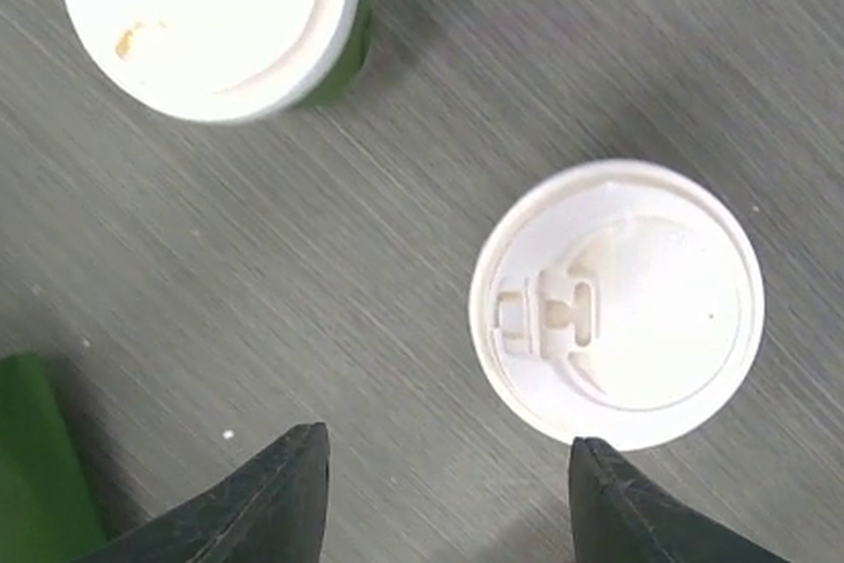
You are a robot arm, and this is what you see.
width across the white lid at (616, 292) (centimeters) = 8.7
